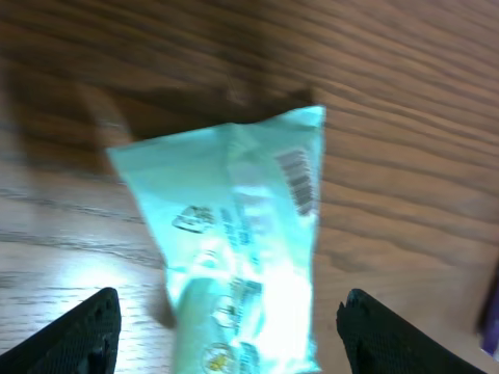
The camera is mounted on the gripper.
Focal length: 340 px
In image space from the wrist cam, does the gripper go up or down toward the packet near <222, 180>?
up

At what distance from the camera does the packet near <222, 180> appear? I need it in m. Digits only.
0.120

